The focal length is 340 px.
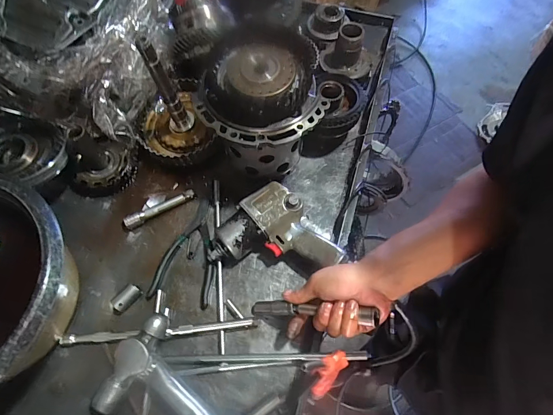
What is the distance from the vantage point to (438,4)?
6.409 feet

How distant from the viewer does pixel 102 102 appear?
1.783 feet

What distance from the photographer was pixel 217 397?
466 millimetres

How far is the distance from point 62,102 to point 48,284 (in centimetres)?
33.4

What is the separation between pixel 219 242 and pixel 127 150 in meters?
0.241

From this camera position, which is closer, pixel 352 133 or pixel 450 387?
pixel 450 387

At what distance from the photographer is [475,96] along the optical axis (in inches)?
69.38

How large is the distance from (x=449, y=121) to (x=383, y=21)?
1.151 metres

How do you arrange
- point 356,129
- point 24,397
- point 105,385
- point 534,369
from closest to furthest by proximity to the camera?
point 534,369 → point 105,385 → point 24,397 → point 356,129

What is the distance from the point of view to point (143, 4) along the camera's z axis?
1.759 feet

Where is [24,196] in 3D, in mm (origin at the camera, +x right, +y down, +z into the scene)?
(-334, -14, 444)

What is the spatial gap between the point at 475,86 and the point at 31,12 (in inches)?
76.31

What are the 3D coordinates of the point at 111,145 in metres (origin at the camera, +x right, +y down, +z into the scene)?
(-0.307, -0.115, 0.624)

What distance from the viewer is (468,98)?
5.788ft

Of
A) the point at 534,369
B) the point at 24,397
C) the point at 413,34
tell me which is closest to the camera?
the point at 534,369

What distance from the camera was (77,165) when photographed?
59.9 cm

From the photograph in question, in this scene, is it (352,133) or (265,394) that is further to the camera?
(352,133)

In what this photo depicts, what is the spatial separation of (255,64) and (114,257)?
38.2cm

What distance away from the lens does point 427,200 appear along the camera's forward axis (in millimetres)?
1463

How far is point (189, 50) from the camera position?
2.007ft

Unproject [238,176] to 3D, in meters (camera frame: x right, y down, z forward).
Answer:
(-0.070, -0.057, 0.609)

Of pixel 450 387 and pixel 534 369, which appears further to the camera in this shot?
pixel 450 387

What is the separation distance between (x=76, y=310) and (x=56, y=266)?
0.149 metres
